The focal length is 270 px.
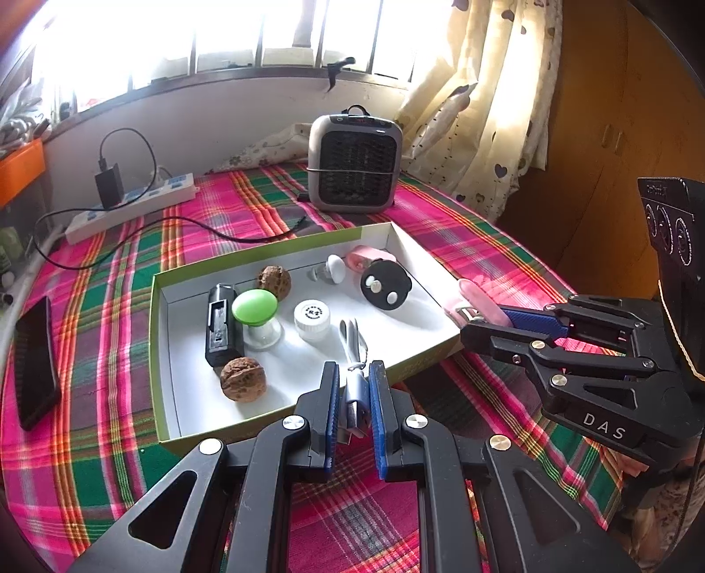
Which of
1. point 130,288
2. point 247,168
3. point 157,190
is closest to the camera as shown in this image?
point 130,288

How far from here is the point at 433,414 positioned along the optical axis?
171mm

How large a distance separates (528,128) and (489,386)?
93.1 cm

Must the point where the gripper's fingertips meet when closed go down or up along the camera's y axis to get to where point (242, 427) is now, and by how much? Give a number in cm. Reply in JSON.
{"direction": "down", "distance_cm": 3.1}

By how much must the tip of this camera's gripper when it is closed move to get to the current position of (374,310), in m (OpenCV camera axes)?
(0.020, -0.025, 0.102)

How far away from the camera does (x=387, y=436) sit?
7.3cm

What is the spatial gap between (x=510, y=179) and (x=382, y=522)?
996mm

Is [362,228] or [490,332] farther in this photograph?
[362,228]

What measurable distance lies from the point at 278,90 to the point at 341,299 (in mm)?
505

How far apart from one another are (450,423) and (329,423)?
4.91 inches

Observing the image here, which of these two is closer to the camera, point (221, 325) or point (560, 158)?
point (221, 325)

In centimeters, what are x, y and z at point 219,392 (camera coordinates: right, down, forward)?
(-9.0, 6.3, 16.0)

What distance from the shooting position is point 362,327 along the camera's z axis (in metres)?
0.217

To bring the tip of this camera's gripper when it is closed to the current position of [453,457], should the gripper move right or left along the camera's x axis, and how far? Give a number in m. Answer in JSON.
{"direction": "right", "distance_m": 0.027}

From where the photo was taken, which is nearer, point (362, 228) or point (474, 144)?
point (362, 228)

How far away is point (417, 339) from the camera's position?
216 millimetres

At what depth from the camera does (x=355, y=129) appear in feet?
0.907

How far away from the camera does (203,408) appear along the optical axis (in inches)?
5.88

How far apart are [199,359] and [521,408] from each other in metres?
0.254

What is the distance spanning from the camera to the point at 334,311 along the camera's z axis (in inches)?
8.88

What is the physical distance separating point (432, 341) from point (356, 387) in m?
0.123

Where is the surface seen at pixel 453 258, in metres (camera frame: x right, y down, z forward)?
(0.124, -0.051, 0.313)

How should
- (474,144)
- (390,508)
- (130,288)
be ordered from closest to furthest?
1. (390,508)
2. (130,288)
3. (474,144)

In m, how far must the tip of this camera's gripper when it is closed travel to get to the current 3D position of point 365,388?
0.020

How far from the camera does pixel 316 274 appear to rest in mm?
252

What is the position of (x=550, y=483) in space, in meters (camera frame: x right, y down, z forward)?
(0.051, 0.047, 0.043)

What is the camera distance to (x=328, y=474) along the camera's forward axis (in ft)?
0.215
